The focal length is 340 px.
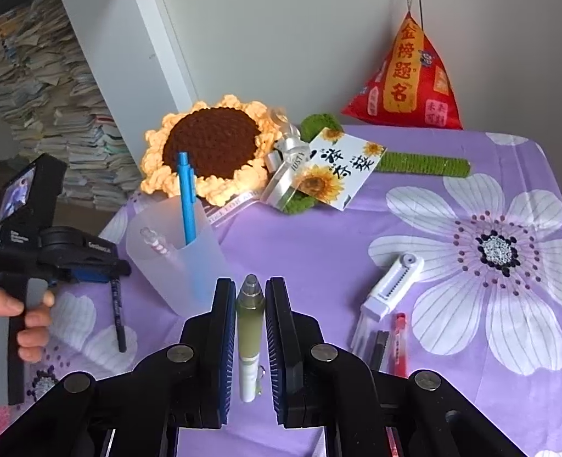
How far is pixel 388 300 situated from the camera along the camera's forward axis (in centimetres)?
26.3

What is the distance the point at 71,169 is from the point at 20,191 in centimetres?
122.6

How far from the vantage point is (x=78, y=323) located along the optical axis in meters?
0.32

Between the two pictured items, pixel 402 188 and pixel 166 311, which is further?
pixel 402 188

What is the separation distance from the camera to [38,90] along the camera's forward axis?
93.1 cm

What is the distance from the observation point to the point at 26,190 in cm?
21.2

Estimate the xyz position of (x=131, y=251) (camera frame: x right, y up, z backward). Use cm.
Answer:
(-11.5, -2.0, -24.6)

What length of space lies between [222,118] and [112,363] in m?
0.32

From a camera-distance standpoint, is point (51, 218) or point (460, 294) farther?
point (460, 294)

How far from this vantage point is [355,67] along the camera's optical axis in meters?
0.60

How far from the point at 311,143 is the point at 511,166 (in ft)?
0.88

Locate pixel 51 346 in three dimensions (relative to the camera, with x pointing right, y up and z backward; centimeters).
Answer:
(-24.7, -13.8, -29.5)

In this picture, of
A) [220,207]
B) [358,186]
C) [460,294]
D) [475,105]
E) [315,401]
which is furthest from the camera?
[475,105]

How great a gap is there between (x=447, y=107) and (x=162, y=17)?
600 mm

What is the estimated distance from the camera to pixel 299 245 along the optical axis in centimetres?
34.6

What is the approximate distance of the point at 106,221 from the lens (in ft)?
4.19

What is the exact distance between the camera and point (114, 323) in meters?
0.31

